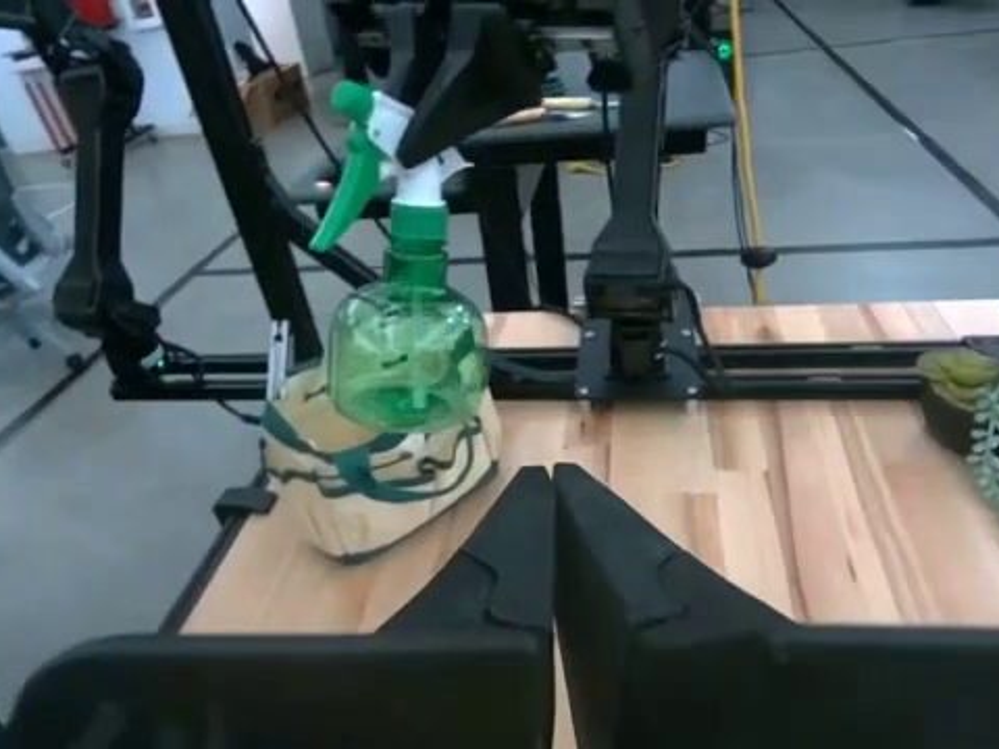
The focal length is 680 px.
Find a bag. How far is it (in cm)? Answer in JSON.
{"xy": [363, 481], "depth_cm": 48.9}
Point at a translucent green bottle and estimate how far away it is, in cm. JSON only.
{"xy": [411, 329], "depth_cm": 35.0}
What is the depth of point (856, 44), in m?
5.179
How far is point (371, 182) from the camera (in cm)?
32.4
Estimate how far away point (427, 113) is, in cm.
32.3
